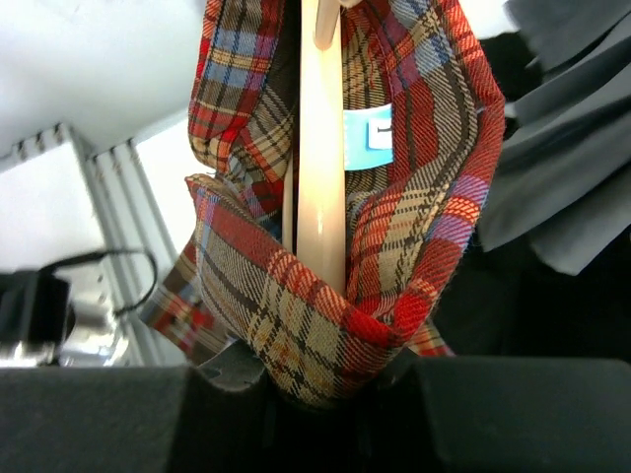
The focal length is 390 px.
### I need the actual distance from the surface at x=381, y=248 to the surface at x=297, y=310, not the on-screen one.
3.3cm.

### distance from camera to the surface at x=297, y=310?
8.1cm.

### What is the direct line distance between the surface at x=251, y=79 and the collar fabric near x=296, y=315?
8.5cm.

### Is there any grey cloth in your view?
Yes, there is grey cloth on the right side.

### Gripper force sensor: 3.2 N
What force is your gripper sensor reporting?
3.2 N

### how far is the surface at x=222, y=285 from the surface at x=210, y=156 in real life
5.8cm.

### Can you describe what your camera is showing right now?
My black gripper is up against a bunched plaid fabric item with a pale wooden piece running through it, with grey cloth to the right and a blurry white area to the left.

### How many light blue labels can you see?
I can see one light blue label.

